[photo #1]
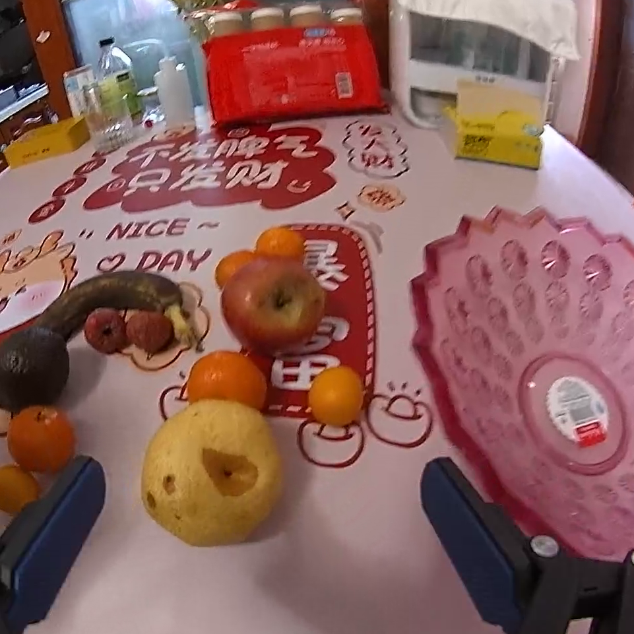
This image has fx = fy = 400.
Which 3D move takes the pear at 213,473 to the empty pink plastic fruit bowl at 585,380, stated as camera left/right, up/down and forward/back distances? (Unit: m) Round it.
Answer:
0.25 to the right, 0.03 up and 0.05 forward
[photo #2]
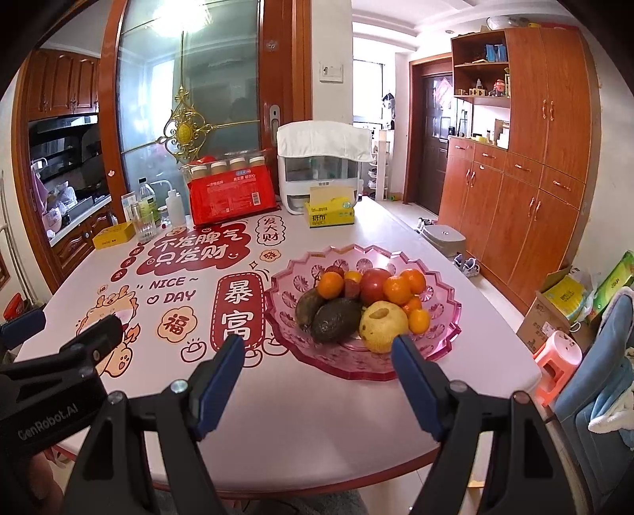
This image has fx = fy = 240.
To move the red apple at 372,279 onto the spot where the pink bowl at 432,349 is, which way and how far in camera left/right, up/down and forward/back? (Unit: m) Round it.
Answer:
0.05 to the right, 0.08 down and 0.10 back
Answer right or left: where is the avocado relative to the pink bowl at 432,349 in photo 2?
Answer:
left
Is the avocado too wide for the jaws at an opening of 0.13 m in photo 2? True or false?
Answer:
false
